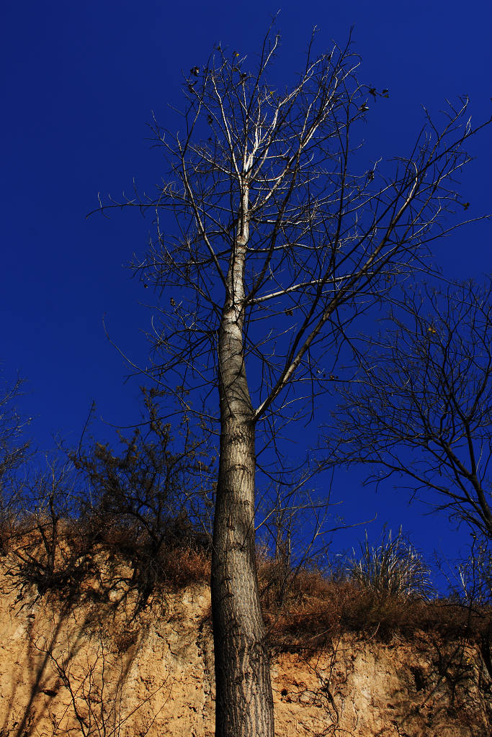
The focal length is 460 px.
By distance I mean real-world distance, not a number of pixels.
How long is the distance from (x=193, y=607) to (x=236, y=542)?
15.4ft

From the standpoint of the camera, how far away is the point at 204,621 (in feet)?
20.9

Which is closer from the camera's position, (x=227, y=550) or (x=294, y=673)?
(x=227, y=550)

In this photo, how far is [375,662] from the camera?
5.90 m

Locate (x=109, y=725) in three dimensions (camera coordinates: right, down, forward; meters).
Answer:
(-1.51, 3.95, 5.05)

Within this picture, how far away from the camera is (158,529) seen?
22.4ft

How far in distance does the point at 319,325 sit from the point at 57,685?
17.6 feet

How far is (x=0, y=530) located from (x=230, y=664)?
585cm

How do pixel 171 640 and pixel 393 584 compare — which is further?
pixel 393 584

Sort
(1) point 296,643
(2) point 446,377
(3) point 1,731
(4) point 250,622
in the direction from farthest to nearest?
(2) point 446,377 → (1) point 296,643 → (3) point 1,731 → (4) point 250,622

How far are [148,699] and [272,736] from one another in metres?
4.32

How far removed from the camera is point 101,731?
4980 mm

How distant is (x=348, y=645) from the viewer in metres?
6.01

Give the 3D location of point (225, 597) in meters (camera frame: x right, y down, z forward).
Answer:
(-0.11, 1.22, 2.43)

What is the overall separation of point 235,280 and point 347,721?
5225 mm

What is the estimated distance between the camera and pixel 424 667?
19.1 feet

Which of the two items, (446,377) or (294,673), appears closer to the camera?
(294,673)

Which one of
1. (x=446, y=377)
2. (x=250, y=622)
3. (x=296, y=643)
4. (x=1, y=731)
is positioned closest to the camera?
(x=250, y=622)

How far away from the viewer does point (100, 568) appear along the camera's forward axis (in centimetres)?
670

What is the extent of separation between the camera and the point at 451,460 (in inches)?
261

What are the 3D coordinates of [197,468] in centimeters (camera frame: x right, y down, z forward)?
(-77, 161, 732)

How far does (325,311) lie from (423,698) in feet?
17.4

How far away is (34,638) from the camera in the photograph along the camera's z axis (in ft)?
19.0
